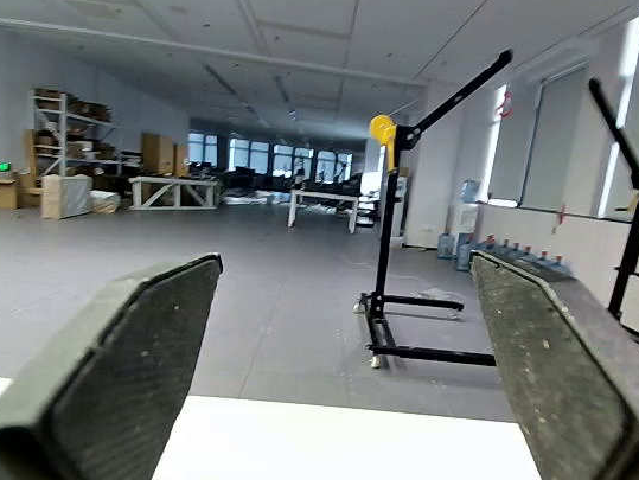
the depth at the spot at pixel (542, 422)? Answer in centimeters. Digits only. 6.6
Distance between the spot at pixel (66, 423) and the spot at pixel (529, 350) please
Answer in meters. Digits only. 0.079
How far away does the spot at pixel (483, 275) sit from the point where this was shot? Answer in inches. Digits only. 3.6
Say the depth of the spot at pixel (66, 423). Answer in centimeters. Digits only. 4.9
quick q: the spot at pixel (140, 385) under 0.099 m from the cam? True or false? True
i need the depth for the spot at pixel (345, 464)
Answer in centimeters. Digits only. 33.8
